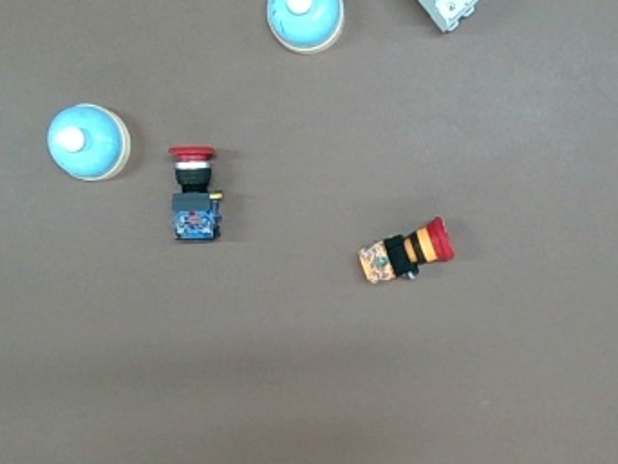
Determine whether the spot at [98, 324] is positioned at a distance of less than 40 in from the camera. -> yep
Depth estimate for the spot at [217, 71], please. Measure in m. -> about 0.631 m
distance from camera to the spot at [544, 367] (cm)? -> about 60.0 cm
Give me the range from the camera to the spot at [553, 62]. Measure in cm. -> about 59.0 cm
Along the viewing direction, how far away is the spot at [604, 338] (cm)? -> about 59.1 cm
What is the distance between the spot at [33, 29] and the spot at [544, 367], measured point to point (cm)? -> about 53.2 cm
